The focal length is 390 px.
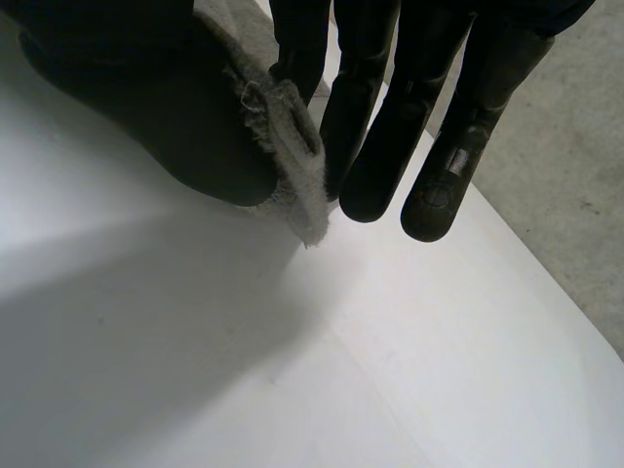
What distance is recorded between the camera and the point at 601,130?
555mm

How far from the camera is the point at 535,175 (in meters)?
0.612

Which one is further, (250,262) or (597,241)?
(597,241)

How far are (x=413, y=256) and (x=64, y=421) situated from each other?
270 mm

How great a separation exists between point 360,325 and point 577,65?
570mm

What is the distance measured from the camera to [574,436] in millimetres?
329

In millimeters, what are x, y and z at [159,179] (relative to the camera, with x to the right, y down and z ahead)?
(-73, -25, 187)

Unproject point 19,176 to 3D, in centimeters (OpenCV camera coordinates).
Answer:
(-11.1, -2.1, 14.7)

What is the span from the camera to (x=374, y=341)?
0.223 meters

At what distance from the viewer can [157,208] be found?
0.581ft

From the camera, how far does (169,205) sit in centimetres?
18.3

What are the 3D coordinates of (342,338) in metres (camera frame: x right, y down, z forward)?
(0.018, 0.058, 0.207)

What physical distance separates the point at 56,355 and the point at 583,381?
51.5 centimetres

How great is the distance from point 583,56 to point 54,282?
0.691 m

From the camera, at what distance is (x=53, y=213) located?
0.147 meters

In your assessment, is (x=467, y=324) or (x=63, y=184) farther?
(x=467, y=324)

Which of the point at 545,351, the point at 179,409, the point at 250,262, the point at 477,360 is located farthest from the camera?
the point at 545,351

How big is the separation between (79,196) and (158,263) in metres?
0.042

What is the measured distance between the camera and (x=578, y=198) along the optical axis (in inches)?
23.22

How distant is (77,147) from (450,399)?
249 millimetres

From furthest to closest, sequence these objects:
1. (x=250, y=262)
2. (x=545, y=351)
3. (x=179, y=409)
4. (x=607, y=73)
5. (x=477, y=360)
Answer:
(x=607, y=73)
(x=545, y=351)
(x=477, y=360)
(x=250, y=262)
(x=179, y=409)

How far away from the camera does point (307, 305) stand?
0.205 m

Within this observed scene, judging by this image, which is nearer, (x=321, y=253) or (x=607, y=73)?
(x=321, y=253)
